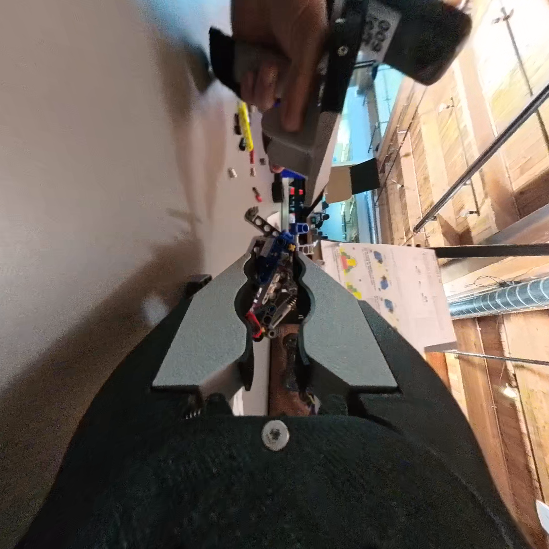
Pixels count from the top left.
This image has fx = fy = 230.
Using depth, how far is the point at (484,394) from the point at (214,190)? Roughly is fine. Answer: 492cm
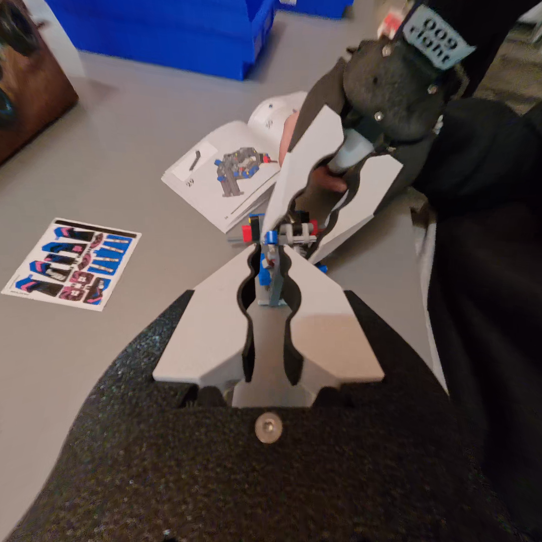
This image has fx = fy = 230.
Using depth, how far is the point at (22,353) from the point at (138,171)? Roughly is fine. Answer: 20cm
